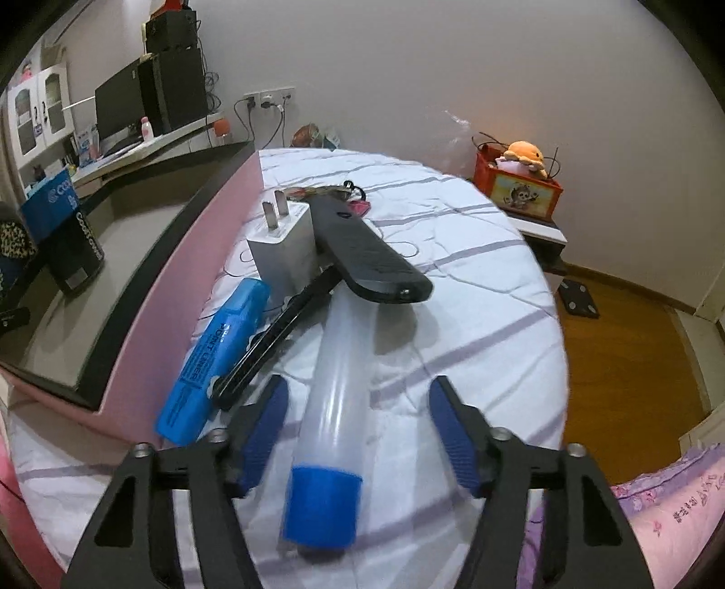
How far away from the viewer does the box at (x=181, y=280) sit? A rough figure will do. -> Roughly 0.14m.
How far away from the viewer does the blue case at (x=212, y=363) sit? A rough figure will do. -> Roughly 0.12m.
How far away from the viewer does the white striped cover at (x=476, y=326) sit? A rough figure will do. -> Roughly 0.15m.
